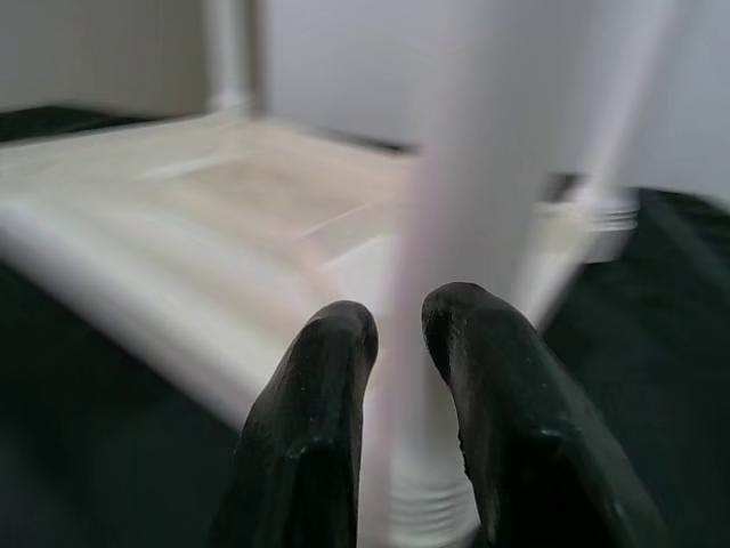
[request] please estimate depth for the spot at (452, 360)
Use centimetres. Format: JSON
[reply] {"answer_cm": 8.3}
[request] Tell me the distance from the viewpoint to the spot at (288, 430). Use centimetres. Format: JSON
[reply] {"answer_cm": 6.0}
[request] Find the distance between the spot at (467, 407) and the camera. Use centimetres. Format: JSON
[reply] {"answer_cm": 7.3}
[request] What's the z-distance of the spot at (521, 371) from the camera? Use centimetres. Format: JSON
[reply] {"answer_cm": 6.4}
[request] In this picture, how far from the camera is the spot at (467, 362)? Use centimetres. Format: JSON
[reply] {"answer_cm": 7.4}
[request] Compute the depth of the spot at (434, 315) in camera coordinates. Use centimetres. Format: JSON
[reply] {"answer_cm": 9.3}
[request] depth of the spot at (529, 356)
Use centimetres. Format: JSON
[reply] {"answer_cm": 6.6}
